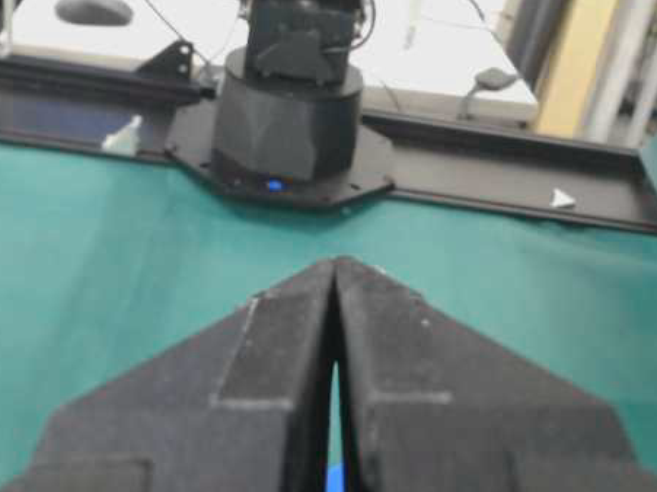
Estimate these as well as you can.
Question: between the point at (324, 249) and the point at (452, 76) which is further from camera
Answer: The point at (452, 76)

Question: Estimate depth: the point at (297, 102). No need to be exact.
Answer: 28 in

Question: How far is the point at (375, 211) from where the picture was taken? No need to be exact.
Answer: 31 in

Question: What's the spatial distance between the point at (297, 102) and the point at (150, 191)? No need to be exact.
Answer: 5 in

